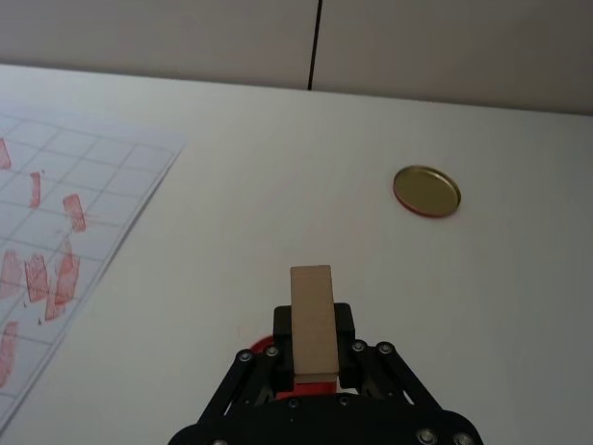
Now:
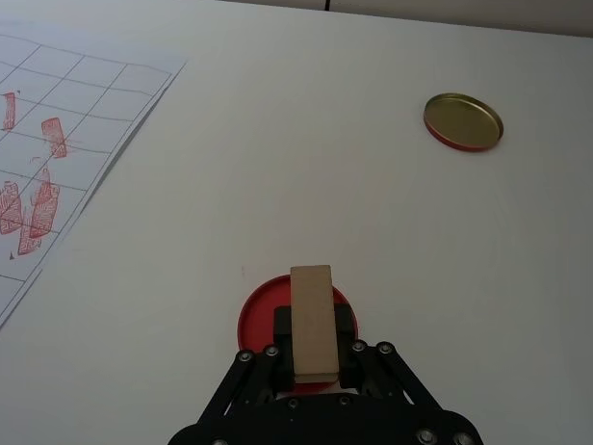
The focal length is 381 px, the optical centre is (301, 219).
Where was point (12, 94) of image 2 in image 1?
[37, 174]
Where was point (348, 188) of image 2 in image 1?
[329, 253]
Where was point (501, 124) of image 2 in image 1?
[459, 193]
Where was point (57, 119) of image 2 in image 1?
[76, 196]
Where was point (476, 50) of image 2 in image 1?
[438, 125]
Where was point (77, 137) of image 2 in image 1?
[94, 212]
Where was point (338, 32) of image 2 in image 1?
[319, 110]
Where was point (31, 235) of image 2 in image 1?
[56, 302]
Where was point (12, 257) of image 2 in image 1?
[39, 323]
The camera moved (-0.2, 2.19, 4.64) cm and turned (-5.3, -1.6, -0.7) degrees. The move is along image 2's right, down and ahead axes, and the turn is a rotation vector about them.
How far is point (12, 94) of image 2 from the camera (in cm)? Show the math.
Match in image 1: (37, 174)
Lens distortion: small
Without the rotation = (37, 174) rotated by (5.3, 1.6, 0.7) degrees = (49, 136)
Shift in y = 136 - 94 = 42 px
Pixels from centre = 136 - 219 = -83 px
Depth = (focal length * move down - pixels from centre * move ahead) / shift = (381 * 2.19 - (-83) * 4.64) / 42 = (834.39 - (-385.12)) / 42 = 1219.51 / 42 = 29.0 cm
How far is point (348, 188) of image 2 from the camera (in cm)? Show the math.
Match in image 1: (329, 253)
Lens distortion: small
Without the rotation = (329, 253) rotated by (5.3, 1.6, 0.7) degrees = (339, 218)
Shift in y = 218 - 188 = 30 px
Pixels from centre = 218 - 219 = -1 px
Depth = (focal length * move down - pixels from centre * move ahead) / shift = (381 * 2.19 - (-1) * 4.64) / 30 = (834.39 - (-4.64)) / 30 = 839.03 / 30 = 28.0 cm
